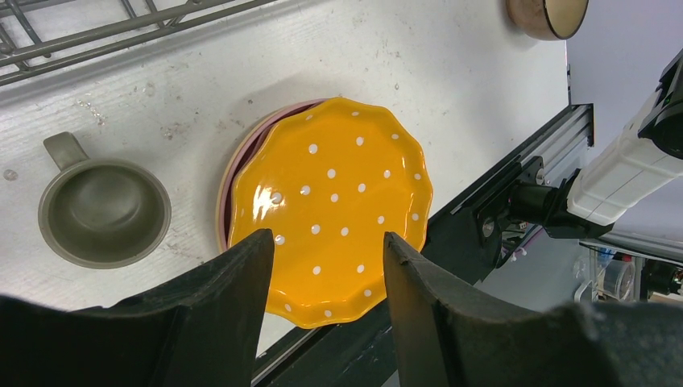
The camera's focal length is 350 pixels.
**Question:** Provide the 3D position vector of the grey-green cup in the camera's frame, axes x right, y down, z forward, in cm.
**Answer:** (-16.2, 0.3, 24.0)

